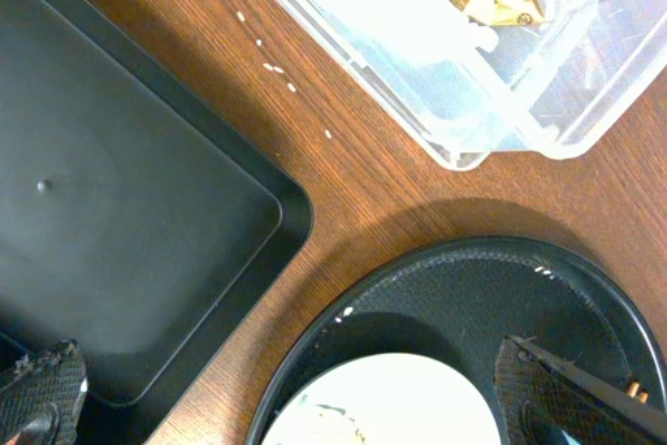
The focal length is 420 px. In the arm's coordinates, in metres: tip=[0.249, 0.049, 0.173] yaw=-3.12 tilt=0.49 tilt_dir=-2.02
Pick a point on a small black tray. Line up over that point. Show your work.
Small black tray: at (91, 221)
Spot straight below the gripper: (225, 257)
Gap right in the picture ≈ -0.081 m
Gap up in the picture ≈ 0.024 m
Picture right, in the arm's axes = (cos(yaw), sin(yaw)) = (cos(-3.12), sin(-3.12)) = (-1.000, -0.022)
Picture up, in the arm's axes = (-sin(yaw), cos(yaw)) = (0.022, -1.000)
Move = gap right × picture right + gap up × picture up = -0.081 × (-1.000, -0.022) + 0.024 × (0.022, -1.000) = (0.082, -0.022) m
Goal = tip + move = (0.249, 0.049) + (0.082, -0.022) = (0.331, 0.027) m
Length of the move = √(0.082² + (-0.022)²) = 0.085 m
Already lined up (within 0.02 m)? 0.085 ≥ 0.02, so no
